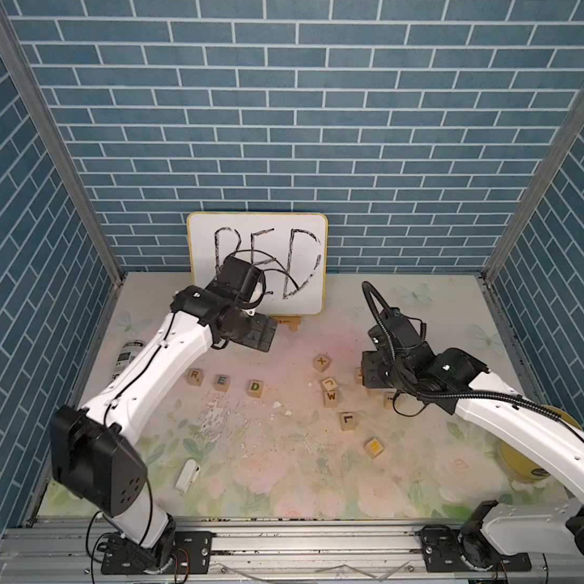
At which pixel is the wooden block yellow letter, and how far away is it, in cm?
(374, 446), 85.9 cm
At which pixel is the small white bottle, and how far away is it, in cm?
(191, 469), 82.0 cm
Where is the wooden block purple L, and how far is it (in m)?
(348, 420), 0.903 m
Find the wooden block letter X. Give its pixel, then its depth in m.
(320, 362), 0.999 m
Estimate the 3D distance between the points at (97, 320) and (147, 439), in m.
0.455
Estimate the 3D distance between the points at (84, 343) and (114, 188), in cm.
43.3
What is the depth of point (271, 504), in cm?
81.4
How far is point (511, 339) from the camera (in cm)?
114.7
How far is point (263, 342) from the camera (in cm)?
74.7
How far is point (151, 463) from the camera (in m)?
0.867
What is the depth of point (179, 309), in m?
0.552
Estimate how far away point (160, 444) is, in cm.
89.7
